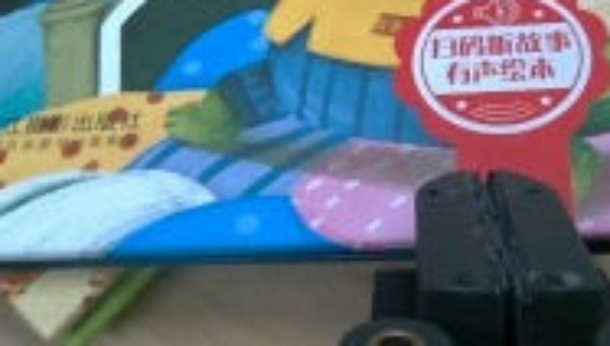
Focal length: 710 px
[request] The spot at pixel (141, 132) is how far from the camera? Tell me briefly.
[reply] Measured from the camera, the spot at pixel (141, 132) is 13.4 cm away.
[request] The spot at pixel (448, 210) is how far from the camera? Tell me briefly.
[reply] Measured from the camera, the spot at pixel (448, 210) is 8.6 cm away.
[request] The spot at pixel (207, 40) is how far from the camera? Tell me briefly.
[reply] Measured from the camera, the spot at pixel (207, 40) is 13.9 cm away.
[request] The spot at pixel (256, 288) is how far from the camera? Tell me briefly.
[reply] Measured from the camera, the spot at pixel (256, 288) is 14.1 cm away.
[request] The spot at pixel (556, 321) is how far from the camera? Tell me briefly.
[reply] Measured from the camera, the spot at pixel (556, 321) is 6.9 cm away.
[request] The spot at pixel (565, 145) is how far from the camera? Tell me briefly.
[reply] Measured from the camera, the spot at pixel (565, 145) is 9.5 cm away.
